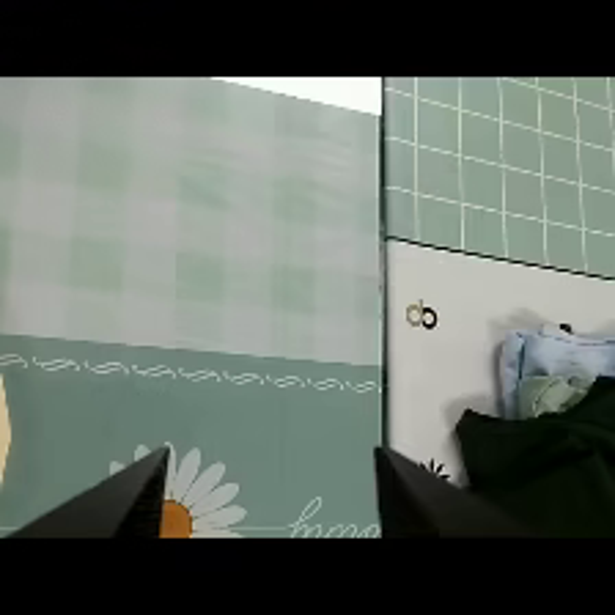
1. Quick one: depth of point (572,383)? Measure in millimetres. Answer in JSON.
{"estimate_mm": 572}
2. Give me the depth of point (432,273). Measure in millimetres. Answer in JSON.
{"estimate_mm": 584}
3. Give me the depth of point (210,512). Measure in millimetres. Answer in JSON.
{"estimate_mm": 478}
4. Depth to point (179,133), please. Measure in millimetres. Answer in JSON.
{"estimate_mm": 526}
5. Where along the depth axis is point (193,487), counting from the camera? Measure in millimetres. Answer in JSON.
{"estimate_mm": 478}
6. If I drew a straight line from point (193,487) to point (179,133), how long would it be? Measure in millimetres. Answer in JSON.
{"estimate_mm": 290}
7. Range to point (311,484)? Measure in millimetres. Answer in JSON.
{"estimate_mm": 510}
8. Estimate the distance that separates point (594,484) and point (311,484). Measure in millimetres. Answer in JSON.
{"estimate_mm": 225}
